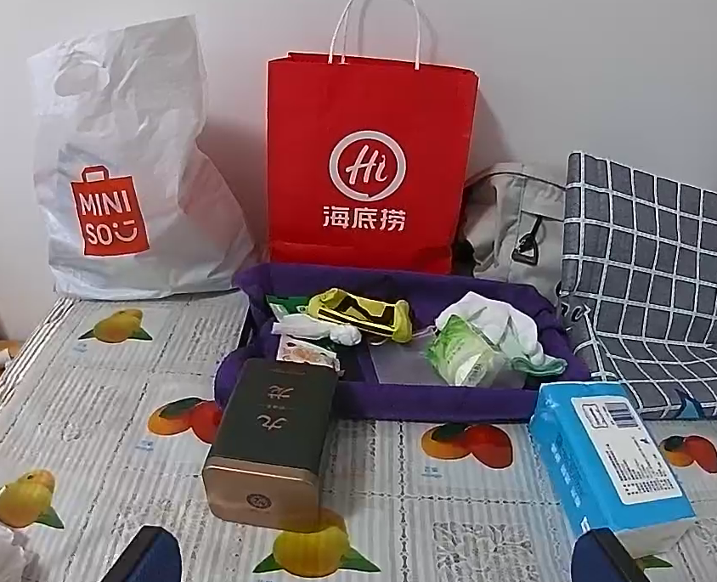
<question>Can you tell how much farther the camera is from the spot at pixel (662, 111) than from the spot at pixel (533, 511)?</question>
<answer>Around 27.6 cm, I think.</answer>
<question>What is the Euclidean distance between the spot at pixel (431, 567) and the spot at pixel (533, 511)?</question>
<answer>The distance is about 10.6 cm.</answer>
<question>Tell me the distance from the camera to the spot at pixel (504, 98).</question>
<answer>Somewhere near 65.8 cm.</answer>
<question>I'd like to know which is nearer the camera: the spot at pixel (344, 166) or the spot at pixel (436, 376).</question>
<answer>It's the spot at pixel (436, 376).</answer>
